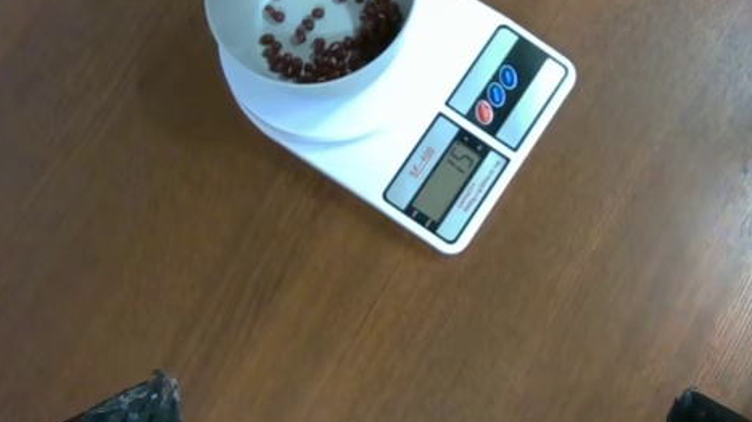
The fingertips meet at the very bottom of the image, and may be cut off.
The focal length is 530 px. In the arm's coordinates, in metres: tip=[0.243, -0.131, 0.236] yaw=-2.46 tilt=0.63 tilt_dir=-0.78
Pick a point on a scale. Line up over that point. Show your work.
Scale: pixel (424, 140)
Going straight down, the gripper lands at: (459, 347)
Offset right in the image ≈ -0.021 m
Offset up in the image ≈ 0.130 m
Image right, in the arm's axes = (cos(yaw), sin(yaw)) = (cos(-2.46), sin(-2.46)) = (-0.777, -0.630)
Image up, in the arm's axes = (-sin(yaw), cos(yaw)) = (0.630, -0.777)
Move = offset right × image right + offset up × image up = -0.021 × (-0.777, -0.630) + 0.130 × (0.630, -0.777) = (0.098, -0.088) m
New position = tip + move = (0.243, -0.131) + (0.098, -0.088) = (0.341, -0.219) m
Length of the move = √(0.098² + (-0.088)²) = 0.132 m
Lined up already (within 0.02 m)? 0.132 ≥ 0.02, so no
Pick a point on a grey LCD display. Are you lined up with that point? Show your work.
Grey LCD display: pixel (456, 166)
Going straight down, the gripper lands at: (459, 347)
Offset right in the image ≈ 0.000 m
Offset up in the image ≈ 0.114 m
Image right, in the arm's axes = (cos(yaw), sin(yaw)) = (cos(-2.46), sin(-2.46)) = (-0.777, -0.630)
Image up, in the arm's axes = (-sin(yaw), cos(yaw)) = (0.630, -0.777)
Move = offset right × image right + offset up × image up = 0.000 × (-0.777, -0.630) + 0.114 × (0.630, -0.777) = (0.072, -0.089) m
New position = tip + move = (0.243, -0.131) + (0.072, -0.089) = (0.315, -0.220) m
Length of the move = √(0.072² + (-0.089)²) = 0.114 m
Lined up (within 0.02 m)? 0.114 ≥ 0.02, so no
